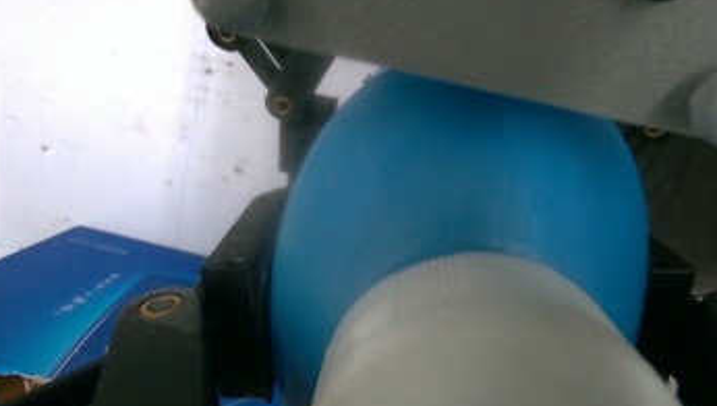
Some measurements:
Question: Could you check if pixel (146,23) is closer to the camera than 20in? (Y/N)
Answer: Y

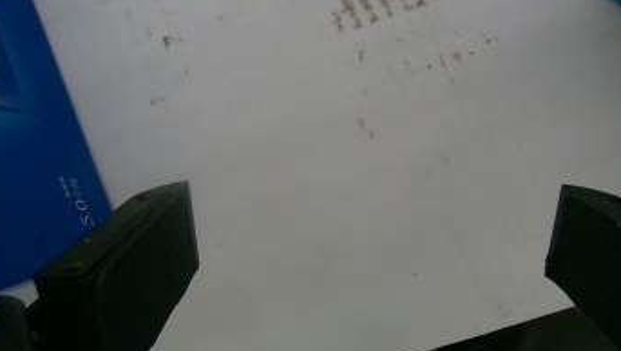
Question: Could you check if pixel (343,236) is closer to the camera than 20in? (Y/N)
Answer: Y

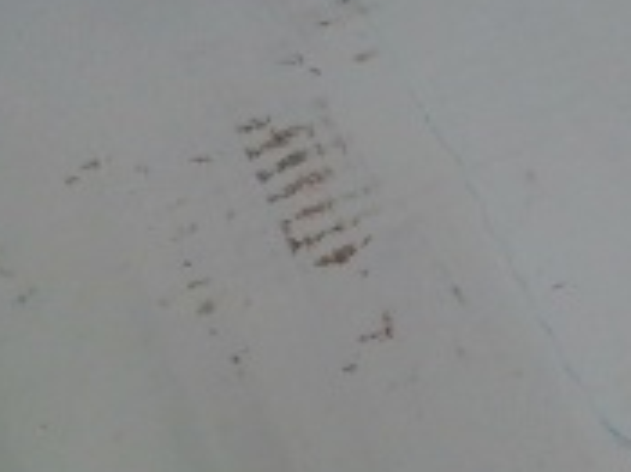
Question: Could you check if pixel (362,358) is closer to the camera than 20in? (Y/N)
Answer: Y

